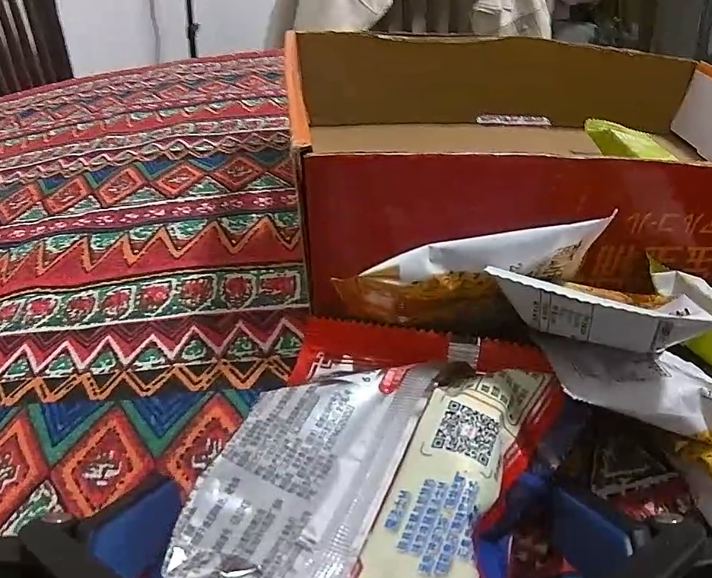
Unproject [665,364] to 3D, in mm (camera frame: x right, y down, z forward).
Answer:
(91, 21, 149)

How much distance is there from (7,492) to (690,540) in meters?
0.184

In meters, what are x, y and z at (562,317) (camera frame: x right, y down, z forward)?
(0.054, 0.007, 0.143)

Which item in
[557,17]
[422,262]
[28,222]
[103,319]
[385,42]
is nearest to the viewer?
[422,262]

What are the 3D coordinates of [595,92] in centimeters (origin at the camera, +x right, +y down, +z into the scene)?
(18.1, -15.4, 39.1)

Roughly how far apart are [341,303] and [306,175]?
5.0 centimetres

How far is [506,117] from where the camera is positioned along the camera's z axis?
0.398 meters

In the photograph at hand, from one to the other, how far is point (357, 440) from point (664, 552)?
7.6cm

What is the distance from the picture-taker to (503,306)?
16.2 cm

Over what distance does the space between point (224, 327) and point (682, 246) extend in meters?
0.186

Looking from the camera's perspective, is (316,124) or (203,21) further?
(203,21)

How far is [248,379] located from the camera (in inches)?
7.51

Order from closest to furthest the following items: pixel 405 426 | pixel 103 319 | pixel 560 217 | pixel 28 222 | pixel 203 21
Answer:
pixel 405 426, pixel 560 217, pixel 103 319, pixel 28 222, pixel 203 21

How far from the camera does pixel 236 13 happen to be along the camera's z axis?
161.8 cm

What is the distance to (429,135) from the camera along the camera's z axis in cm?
37.6

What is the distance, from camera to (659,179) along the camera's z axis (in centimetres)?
18.2

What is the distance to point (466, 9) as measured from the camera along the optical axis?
109.4 cm

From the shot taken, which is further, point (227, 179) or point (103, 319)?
point (227, 179)

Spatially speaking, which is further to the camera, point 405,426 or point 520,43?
point 520,43

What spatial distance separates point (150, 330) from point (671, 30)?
12.954 feet

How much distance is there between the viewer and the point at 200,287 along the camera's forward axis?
23.5cm

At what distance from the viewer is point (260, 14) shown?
1647 mm

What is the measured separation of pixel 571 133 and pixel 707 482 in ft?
1.033
